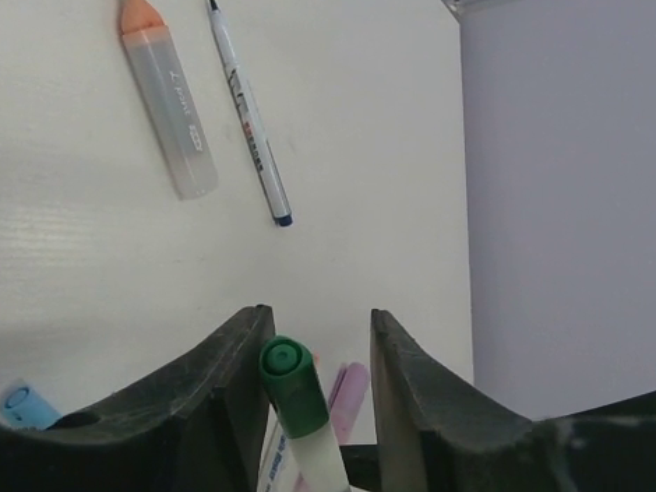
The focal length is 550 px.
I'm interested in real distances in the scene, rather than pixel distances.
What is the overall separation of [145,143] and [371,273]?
256 mm

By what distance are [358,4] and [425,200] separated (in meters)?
0.218

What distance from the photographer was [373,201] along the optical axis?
18.78 inches

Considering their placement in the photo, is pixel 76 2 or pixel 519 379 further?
pixel 519 379

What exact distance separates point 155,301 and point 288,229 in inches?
4.77

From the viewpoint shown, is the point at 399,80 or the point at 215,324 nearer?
the point at 215,324

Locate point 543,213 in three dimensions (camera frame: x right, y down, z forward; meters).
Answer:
(0.299, -0.045, 0.753)

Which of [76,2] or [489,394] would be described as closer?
[76,2]

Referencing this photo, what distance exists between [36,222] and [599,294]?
695 mm

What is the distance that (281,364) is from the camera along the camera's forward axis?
123mm

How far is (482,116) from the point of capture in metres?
0.800

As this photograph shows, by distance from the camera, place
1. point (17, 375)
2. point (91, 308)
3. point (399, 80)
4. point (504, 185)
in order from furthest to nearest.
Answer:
point (504, 185) → point (399, 80) → point (91, 308) → point (17, 375)

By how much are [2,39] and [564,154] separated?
27.57 inches

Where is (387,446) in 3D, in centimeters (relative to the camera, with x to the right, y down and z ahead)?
(1.2, 4.1, 11.0)

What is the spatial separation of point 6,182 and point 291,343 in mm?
135

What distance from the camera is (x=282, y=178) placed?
1.154 feet

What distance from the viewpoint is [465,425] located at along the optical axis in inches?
2.78

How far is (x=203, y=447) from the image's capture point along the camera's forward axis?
0.083m

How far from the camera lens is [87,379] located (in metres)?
0.220

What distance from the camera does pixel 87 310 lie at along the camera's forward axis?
0.222 m

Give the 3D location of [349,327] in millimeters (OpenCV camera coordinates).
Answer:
(17, 64, 426)

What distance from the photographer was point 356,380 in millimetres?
404

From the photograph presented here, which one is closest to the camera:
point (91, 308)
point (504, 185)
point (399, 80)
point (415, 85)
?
point (91, 308)
